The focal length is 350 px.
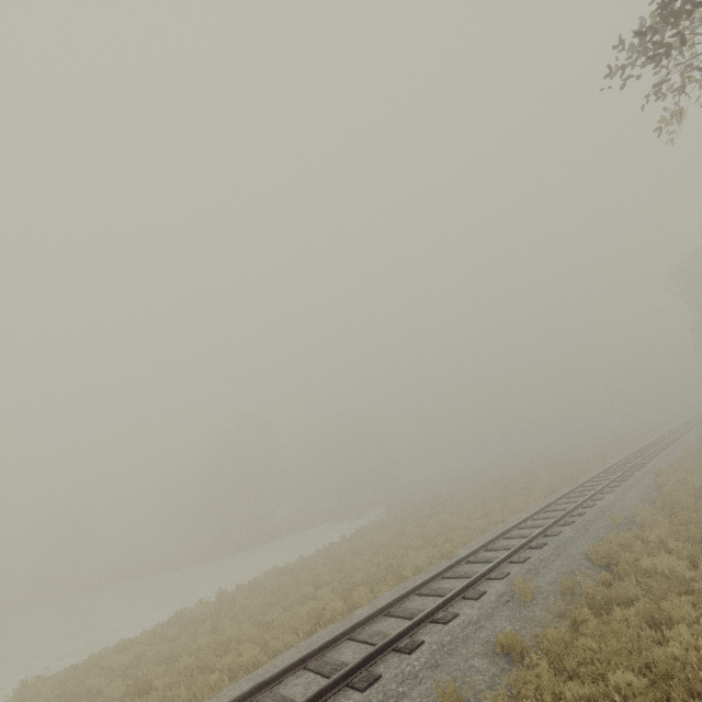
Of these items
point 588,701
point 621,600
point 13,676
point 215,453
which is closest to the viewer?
point 588,701

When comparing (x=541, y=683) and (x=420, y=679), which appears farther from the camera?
(x=420, y=679)

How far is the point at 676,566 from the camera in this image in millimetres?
7773

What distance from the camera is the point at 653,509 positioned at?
42.1 feet

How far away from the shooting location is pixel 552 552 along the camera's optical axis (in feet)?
34.0

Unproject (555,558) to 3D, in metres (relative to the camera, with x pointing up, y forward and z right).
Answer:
(-5.93, 10.01, 5.83)

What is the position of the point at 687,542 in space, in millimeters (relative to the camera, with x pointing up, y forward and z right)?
(-5027, 9219, 8830)

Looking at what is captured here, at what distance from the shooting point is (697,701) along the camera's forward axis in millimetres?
4578

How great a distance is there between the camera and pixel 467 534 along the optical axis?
1698cm

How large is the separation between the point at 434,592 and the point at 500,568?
2.12 metres

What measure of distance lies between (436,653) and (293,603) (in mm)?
8125

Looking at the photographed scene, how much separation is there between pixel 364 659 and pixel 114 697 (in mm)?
7588

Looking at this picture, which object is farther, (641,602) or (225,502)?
(225,502)

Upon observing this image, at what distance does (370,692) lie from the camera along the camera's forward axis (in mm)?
5934

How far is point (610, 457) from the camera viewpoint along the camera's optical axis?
95.9 feet

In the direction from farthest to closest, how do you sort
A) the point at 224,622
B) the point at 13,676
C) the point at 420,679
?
1. the point at 13,676
2. the point at 224,622
3. the point at 420,679

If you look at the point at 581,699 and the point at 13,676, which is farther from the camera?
the point at 13,676

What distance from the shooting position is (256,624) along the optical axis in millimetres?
12180

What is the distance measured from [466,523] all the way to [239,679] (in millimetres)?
13208
